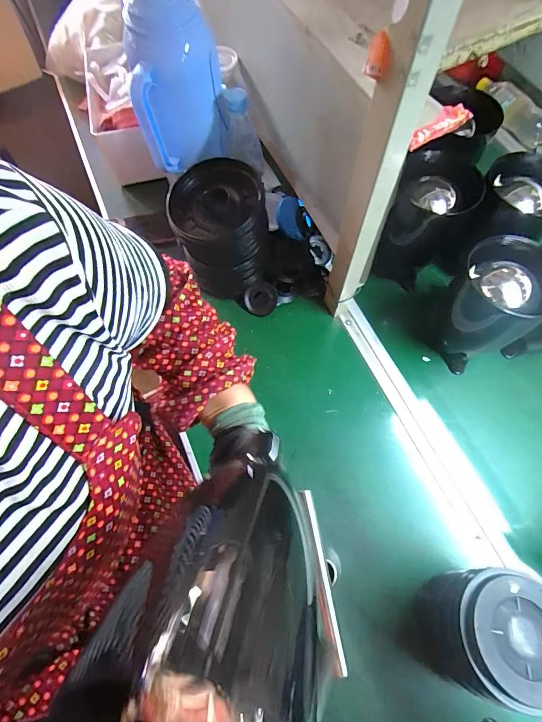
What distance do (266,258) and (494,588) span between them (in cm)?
56.8

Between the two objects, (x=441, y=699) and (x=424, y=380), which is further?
(x=424, y=380)

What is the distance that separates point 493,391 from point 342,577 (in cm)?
38.6

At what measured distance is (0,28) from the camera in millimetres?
964

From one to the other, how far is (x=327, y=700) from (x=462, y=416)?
1.449 ft

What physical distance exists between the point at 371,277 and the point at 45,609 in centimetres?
67.5

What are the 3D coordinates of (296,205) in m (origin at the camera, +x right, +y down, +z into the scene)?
(0.048, -0.294, 0.674)

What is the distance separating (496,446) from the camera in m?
0.576

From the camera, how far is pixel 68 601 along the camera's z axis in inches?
11.31

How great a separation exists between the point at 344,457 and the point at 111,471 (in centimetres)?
37.6

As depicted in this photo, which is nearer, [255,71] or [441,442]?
[441,442]

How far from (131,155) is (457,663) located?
982 millimetres

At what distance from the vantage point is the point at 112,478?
28.8 centimetres

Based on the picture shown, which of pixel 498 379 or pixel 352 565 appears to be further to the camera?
pixel 498 379

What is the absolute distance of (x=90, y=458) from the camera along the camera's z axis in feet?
0.872

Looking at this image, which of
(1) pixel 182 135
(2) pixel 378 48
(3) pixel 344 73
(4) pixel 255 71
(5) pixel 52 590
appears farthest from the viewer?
(4) pixel 255 71

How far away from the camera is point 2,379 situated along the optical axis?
203 millimetres

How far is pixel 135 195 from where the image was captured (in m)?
0.775

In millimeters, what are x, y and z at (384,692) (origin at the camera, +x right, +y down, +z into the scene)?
(144, 420, 451)

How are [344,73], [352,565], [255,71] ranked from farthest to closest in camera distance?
[255,71] → [352,565] → [344,73]

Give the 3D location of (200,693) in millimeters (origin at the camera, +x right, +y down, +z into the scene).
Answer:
(-39, 183, 196)

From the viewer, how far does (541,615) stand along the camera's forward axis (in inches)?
15.09

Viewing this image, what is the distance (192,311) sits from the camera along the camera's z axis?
409mm
